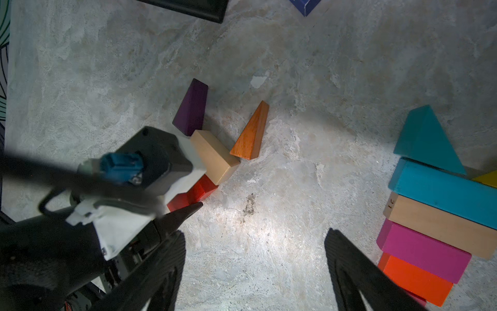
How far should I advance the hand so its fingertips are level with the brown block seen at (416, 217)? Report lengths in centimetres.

5.4 cm

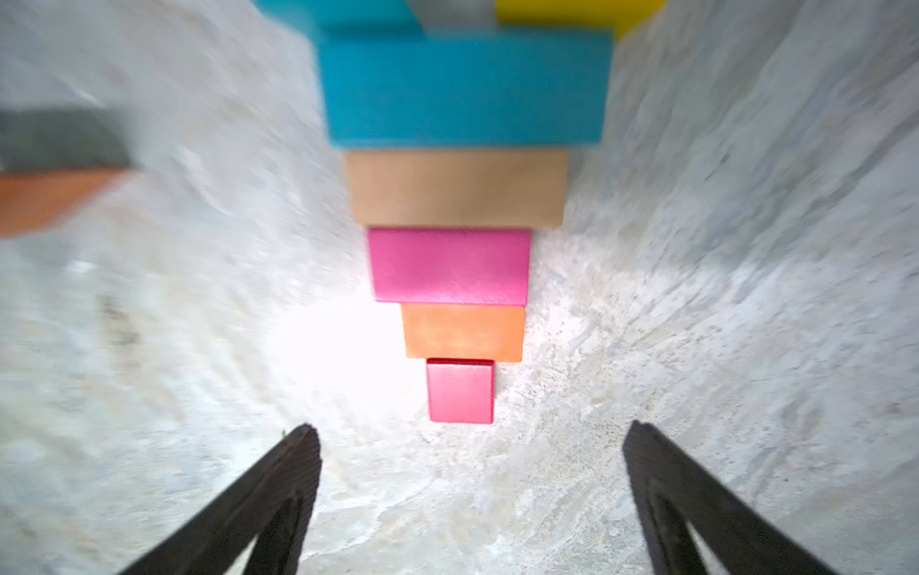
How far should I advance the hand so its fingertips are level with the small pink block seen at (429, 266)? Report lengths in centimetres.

4.4 cm

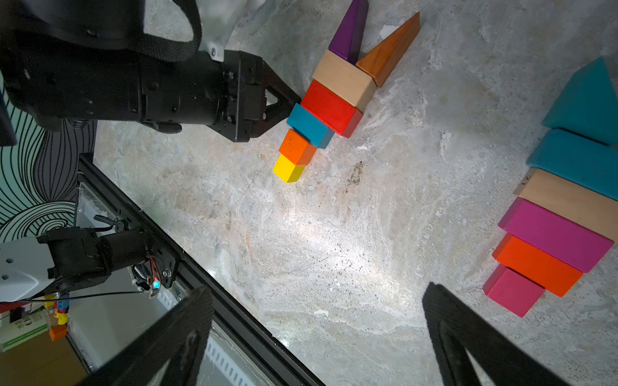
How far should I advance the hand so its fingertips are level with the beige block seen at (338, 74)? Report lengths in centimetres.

18.6 cm

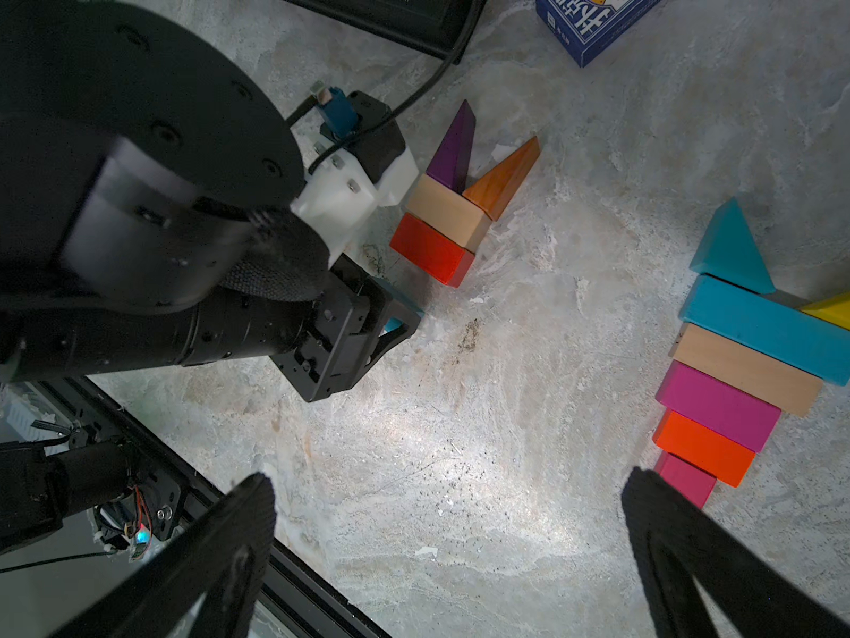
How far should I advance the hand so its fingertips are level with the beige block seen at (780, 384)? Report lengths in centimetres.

11.7 cm

